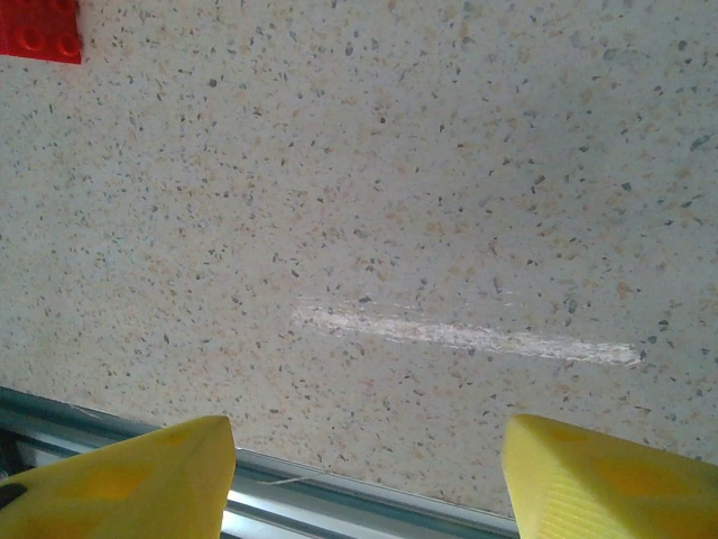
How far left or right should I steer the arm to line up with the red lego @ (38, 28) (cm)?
left by 13.9
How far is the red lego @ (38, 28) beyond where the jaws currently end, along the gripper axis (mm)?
143
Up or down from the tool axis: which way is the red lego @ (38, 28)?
up
